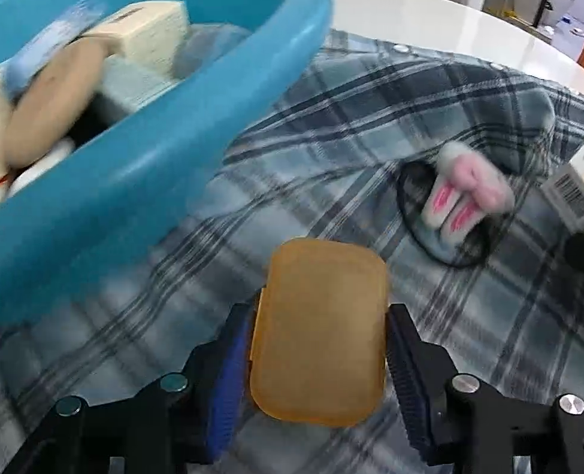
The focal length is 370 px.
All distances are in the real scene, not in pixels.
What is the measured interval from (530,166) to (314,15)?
150mm

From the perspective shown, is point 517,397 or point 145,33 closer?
point 517,397

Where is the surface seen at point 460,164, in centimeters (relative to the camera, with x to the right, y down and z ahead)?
(7.4, -3.1, 14.8)

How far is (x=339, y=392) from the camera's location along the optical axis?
0.096 metres

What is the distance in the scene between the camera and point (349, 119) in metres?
0.211

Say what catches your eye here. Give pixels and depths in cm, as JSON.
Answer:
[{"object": "orange case", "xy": [320, 337], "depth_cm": 10.3}, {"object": "basin", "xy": [212, 149], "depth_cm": 7.4}]

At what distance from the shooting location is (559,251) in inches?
5.95

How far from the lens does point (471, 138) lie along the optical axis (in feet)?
0.657

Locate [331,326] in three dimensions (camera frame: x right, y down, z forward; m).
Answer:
(0.011, 0.026, 0.105)

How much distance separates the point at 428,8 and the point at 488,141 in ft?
0.960

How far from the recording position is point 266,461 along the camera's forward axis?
0.113 m

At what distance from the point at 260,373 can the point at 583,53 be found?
79.1 cm

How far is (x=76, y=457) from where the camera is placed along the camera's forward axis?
5.1 cm

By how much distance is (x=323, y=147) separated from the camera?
0.674ft

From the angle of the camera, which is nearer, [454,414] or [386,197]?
[454,414]

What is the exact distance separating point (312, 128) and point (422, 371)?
0.542 feet

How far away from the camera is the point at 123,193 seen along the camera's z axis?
0.063 meters

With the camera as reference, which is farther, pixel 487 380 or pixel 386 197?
pixel 386 197
